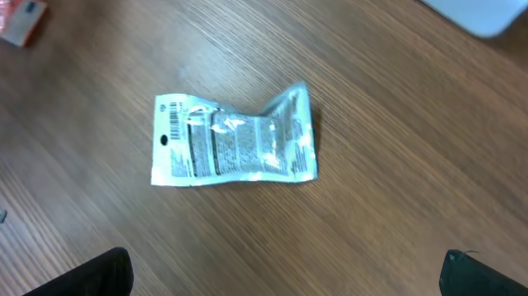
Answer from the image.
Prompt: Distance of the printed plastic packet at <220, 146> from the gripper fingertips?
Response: About 17.5 cm.

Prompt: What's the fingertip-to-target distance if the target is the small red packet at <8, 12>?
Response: About 37.5 cm.

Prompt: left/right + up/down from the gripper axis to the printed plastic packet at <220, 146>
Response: Left by 5.4 cm; down by 3.6 cm.

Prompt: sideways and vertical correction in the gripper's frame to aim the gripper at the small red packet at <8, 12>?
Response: Left by 26.7 cm; up by 6.2 cm.

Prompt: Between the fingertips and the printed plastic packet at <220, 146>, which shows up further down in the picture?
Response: The fingertips.

